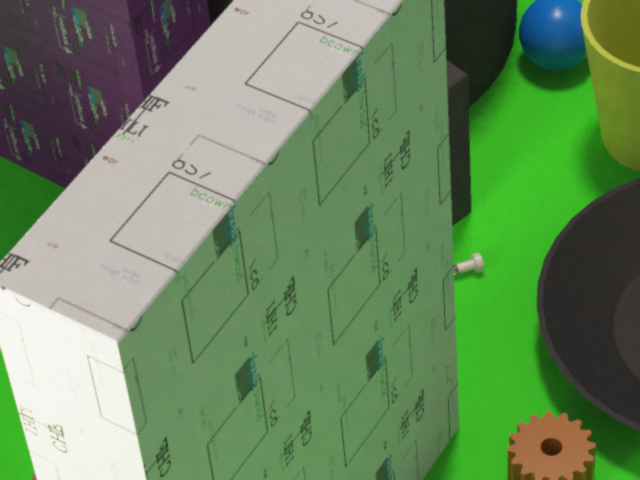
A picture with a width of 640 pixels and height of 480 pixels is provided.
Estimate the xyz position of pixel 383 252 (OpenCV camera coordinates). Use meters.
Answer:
(0.025, 0.005, 0.937)

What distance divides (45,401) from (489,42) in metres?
0.459

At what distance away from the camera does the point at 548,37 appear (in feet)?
4.002

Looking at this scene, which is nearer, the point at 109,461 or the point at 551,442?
the point at 109,461

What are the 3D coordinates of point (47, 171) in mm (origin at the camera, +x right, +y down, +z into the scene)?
(-140, -35, 1214)

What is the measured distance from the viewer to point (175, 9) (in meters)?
1.102

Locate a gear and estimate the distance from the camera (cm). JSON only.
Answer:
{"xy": [551, 450], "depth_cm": 107.5}

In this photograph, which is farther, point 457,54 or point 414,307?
point 457,54

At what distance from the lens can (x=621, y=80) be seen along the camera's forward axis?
1140 millimetres

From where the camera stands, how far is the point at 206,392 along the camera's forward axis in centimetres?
84.1

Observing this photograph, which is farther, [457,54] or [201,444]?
[457,54]

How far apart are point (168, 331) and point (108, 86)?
1.135 ft

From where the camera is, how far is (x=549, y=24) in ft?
4.000

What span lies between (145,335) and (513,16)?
51.1 cm

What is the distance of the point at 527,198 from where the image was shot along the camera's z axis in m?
1.191

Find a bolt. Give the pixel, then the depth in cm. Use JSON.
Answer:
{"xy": [470, 264], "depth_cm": 115.7}

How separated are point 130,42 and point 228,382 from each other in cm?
27.5

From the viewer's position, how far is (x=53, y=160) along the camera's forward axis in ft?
3.945

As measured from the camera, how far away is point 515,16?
49.48 inches
